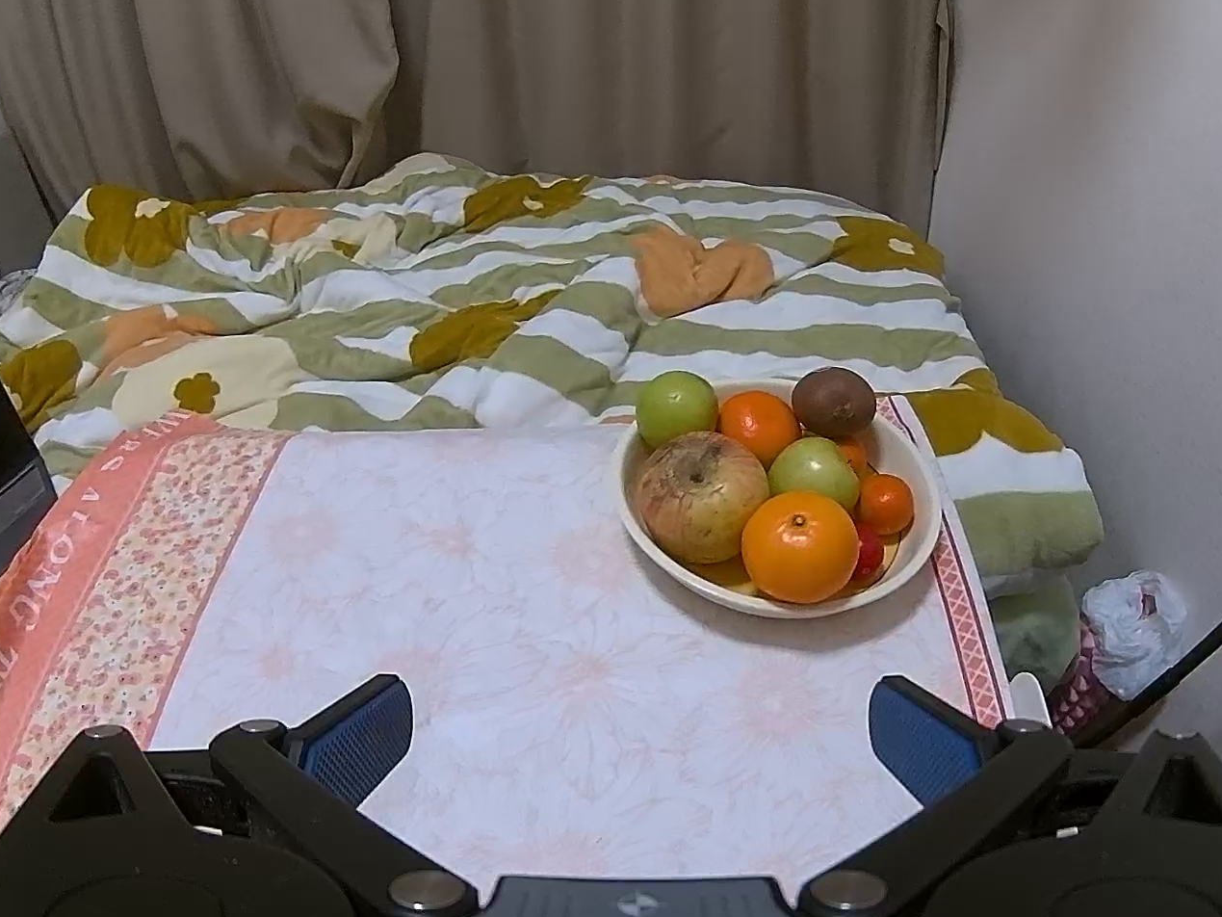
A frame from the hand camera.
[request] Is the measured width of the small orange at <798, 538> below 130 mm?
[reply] Yes
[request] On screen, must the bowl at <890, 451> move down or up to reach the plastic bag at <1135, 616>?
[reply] down
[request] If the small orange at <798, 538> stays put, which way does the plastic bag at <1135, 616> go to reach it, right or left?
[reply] left
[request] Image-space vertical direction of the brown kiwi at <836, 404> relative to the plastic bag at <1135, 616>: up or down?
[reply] up
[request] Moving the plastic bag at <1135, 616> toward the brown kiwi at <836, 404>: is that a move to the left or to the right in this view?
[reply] left
